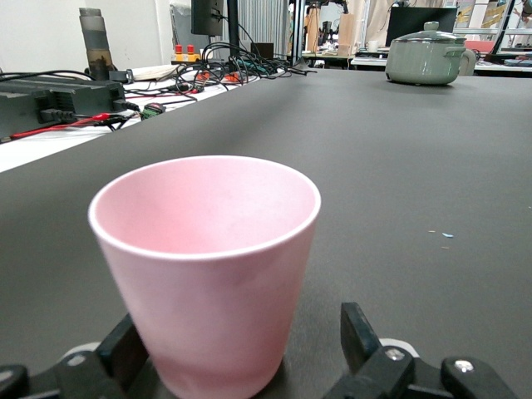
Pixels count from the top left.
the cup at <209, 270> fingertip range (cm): 10
